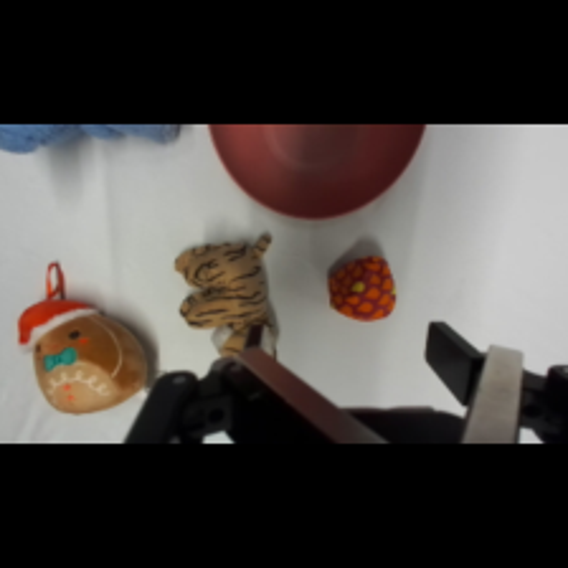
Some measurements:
Query: Find the depth of the surface at <363, 272>. Give it in m. Leave out the unit.
Result: 0.285
Query: What's the camera depth reading for the surface at <465, 191>? Give it in m. Leave out the unit.
Result: 0.308
Query: The red ball at <363, 287> to the surface at <143, 320>, how far? Give it in m. Leave out the unit.
Result: 0.243
Query: Can you measure the surface at <401, 252> to the surface at <465, 191>? Give it in m. Leave out the unit.
Result: 0.084
